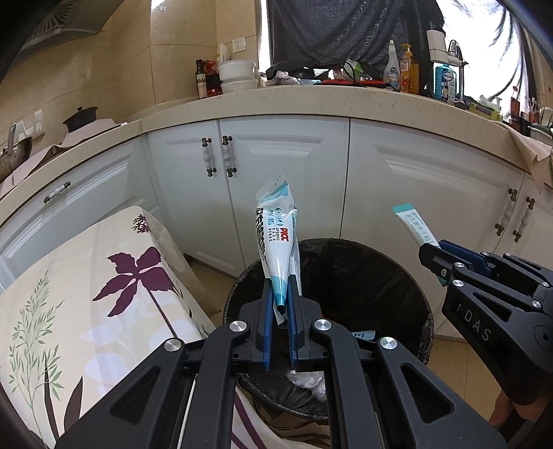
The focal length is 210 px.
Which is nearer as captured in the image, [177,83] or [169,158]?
[169,158]

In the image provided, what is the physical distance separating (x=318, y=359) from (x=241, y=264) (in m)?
0.770

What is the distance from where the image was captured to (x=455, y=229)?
14.18 inches

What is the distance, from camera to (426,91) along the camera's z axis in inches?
24.13

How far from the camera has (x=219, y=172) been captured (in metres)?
0.593

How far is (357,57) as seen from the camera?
0.662 metres

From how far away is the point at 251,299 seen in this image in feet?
0.961

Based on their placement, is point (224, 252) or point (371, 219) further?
point (224, 252)

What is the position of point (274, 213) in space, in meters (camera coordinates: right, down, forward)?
(-0.003, -0.014, 0.156)

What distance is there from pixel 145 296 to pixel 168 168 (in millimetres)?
658

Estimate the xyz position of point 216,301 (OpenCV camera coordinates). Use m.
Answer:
(-0.265, 0.292, 0.831)

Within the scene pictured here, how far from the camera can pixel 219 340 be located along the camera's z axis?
2.67 inches

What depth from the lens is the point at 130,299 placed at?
17.5 centimetres

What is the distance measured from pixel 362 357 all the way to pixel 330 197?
449 mm

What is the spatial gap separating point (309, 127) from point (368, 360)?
1.436ft

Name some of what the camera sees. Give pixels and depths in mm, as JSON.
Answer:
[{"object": "beige countertop", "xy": [311, 100], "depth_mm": 350}, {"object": "black-lined trash bin", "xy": [397, 276], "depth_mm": 281}]

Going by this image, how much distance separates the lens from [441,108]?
0.778 ft

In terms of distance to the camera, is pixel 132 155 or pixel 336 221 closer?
pixel 336 221
